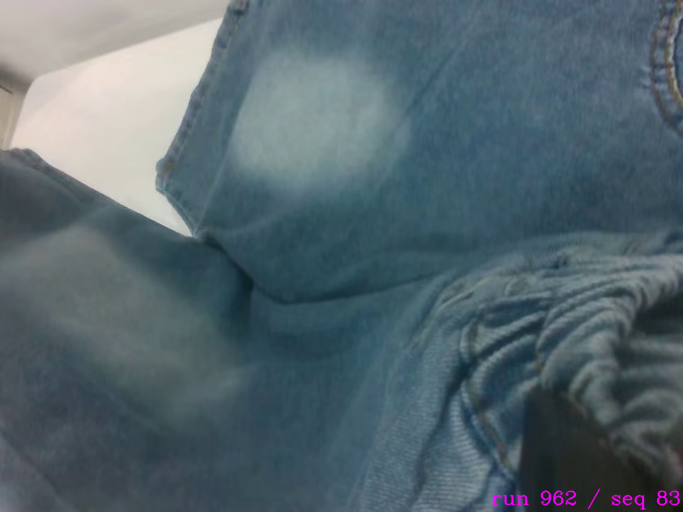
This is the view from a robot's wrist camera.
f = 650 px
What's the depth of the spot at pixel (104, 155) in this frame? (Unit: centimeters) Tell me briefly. About 68.8 cm from the camera.
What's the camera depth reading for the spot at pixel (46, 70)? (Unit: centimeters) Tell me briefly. That's 87.4 cm.
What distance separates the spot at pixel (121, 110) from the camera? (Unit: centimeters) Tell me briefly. The depth is 69.1 cm.
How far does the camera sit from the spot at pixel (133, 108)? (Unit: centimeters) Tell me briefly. Around 67.3 cm.
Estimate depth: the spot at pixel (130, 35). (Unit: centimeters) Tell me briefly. Approximately 75.6 cm.
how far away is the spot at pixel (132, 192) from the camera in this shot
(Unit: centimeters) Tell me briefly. It's about 62.6 cm away.
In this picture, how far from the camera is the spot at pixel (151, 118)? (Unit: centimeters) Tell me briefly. It's about 64.5 cm away.
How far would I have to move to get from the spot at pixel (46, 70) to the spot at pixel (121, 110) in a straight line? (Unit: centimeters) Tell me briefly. approx 26.1 cm
